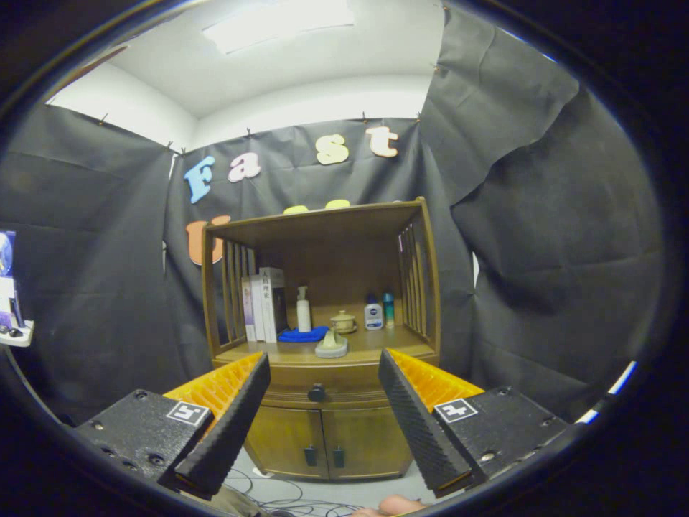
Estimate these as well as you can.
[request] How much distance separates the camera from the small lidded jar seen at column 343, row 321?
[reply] About 739 mm.
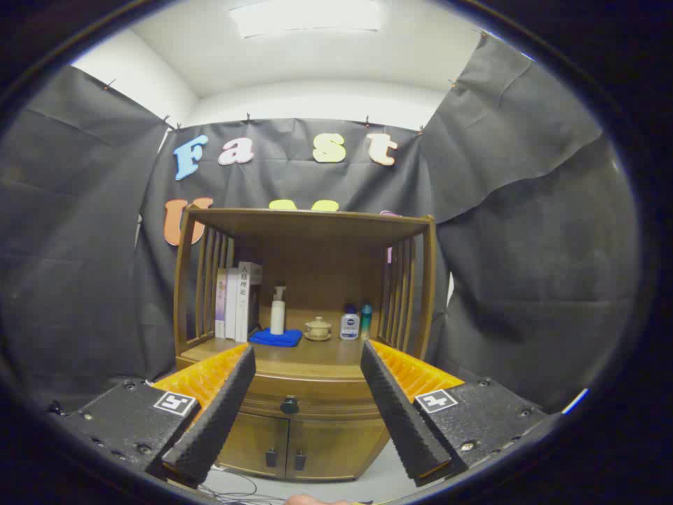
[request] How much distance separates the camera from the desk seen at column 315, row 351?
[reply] About 573 mm.
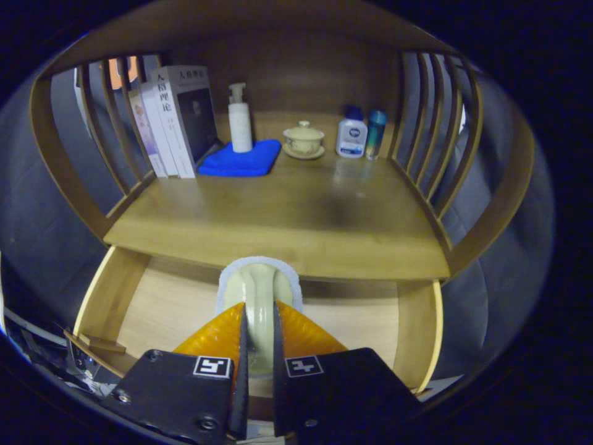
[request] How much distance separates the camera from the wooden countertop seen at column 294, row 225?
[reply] About 257 mm.
